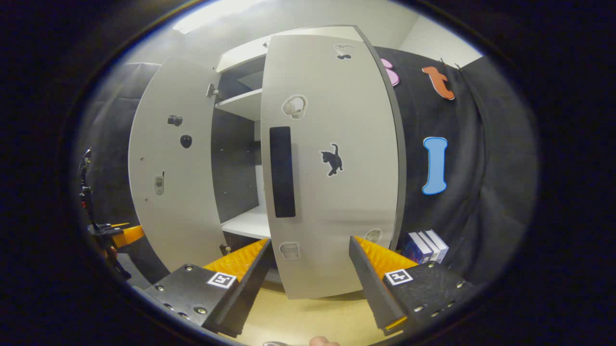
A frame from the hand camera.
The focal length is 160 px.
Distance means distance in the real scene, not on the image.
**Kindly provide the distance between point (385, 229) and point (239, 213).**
~0.518 meters

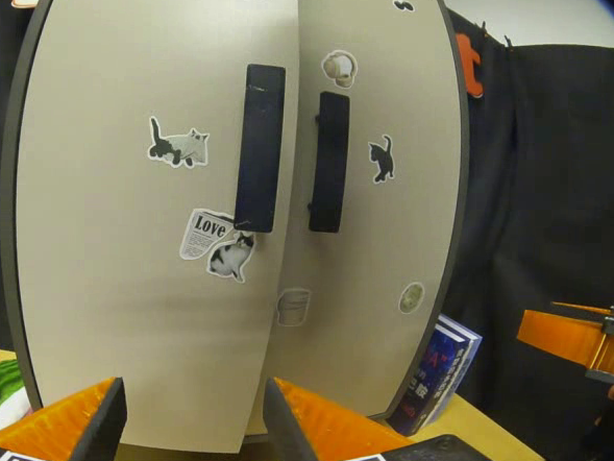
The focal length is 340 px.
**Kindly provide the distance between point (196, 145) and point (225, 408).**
~0.247 meters

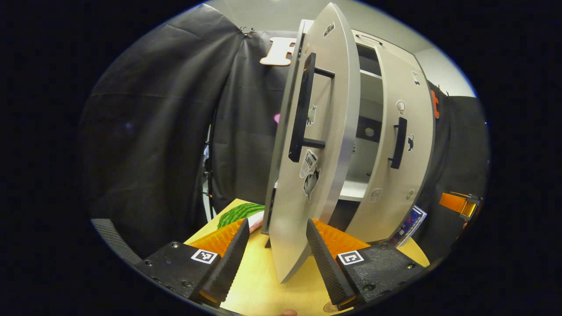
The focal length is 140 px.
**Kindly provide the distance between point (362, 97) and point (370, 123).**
~0.146 meters

